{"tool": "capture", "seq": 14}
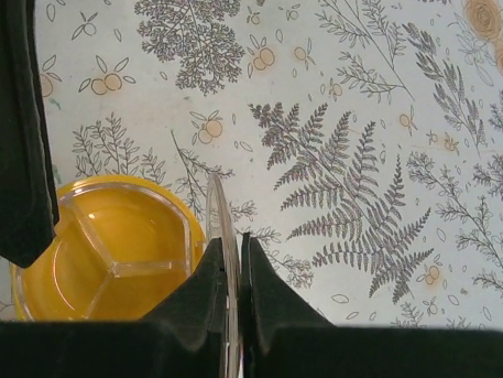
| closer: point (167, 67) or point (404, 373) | point (404, 373) |
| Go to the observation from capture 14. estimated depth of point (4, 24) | 10.3 cm |
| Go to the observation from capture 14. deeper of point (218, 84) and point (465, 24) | point (465, 24) |
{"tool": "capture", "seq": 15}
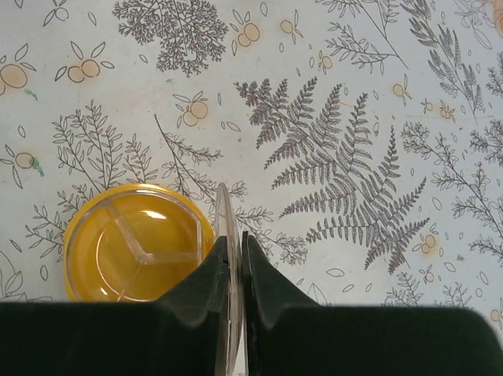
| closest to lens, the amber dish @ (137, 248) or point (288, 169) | the amber dish @ (137, 248) |
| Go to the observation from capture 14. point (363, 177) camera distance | 28.4 cm |
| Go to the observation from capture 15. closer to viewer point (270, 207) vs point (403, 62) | point (270, 207) |
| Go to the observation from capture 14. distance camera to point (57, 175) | 21.7 cm |
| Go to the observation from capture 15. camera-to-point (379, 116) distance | 23.8 cm |
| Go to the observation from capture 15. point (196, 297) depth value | 8.3 cm |
